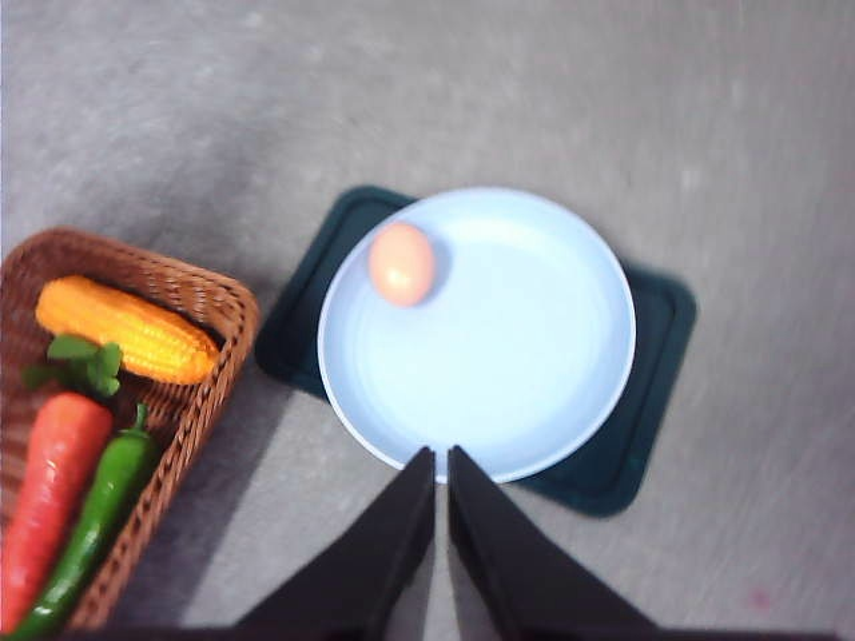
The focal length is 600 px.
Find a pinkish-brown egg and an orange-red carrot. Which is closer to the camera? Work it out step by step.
Pinkish-brown egg: at (402, 263), depth ≈ 38.6 cm
Orange-red carrot: at (47, 501), depth ≈ 34.6 cm
Compare the depths: 34.6 < 38.6
Answer: orange-red carrot
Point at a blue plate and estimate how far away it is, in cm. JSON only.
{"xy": [515, 354], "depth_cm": 39.0}
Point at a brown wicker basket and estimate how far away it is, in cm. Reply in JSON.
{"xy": [230, 303], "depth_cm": 37.4}
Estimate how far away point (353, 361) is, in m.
0.40
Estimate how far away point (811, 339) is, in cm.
37.5
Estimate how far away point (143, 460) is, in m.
0.36
